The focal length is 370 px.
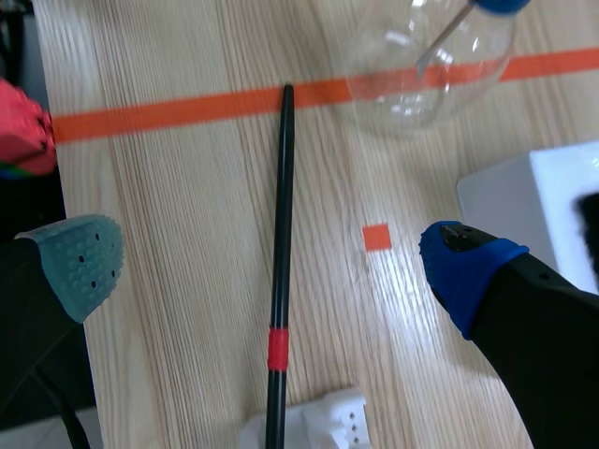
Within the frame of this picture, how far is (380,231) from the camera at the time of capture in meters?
0.27

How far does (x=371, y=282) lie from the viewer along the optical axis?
266 millimetres

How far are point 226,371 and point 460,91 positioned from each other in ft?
0.77

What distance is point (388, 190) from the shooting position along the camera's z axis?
0.904ft

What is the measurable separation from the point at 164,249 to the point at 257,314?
0.255 ft

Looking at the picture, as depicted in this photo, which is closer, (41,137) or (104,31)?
(41,137)

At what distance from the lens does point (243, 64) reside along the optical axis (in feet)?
0.89

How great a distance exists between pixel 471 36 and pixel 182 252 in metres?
0.22

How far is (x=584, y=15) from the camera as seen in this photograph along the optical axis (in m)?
0.32

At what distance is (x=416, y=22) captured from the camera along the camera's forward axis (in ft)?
0.66

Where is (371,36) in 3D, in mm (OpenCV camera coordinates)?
(52, -148, 287)

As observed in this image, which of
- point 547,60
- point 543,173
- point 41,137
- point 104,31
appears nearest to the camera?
point 543,173

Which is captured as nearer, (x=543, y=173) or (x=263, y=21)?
(x=543, y=173)

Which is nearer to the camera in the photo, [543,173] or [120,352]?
[543,173]

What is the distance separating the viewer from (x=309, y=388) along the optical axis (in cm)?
25.2

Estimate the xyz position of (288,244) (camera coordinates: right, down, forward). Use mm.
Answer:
(-12, 15, 254)

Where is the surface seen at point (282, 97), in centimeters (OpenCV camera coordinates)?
(-1.7, -9.3, 27.1)

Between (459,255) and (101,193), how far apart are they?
23.5 cm

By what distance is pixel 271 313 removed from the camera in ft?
0.81

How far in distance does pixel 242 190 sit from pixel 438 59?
149mm

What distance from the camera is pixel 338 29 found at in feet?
0.93

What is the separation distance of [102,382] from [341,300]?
16.6 centimetres

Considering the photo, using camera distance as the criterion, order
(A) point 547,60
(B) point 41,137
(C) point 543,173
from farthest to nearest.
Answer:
(A) point 547,60 → (B) point 41,137 → (C) point 543,173
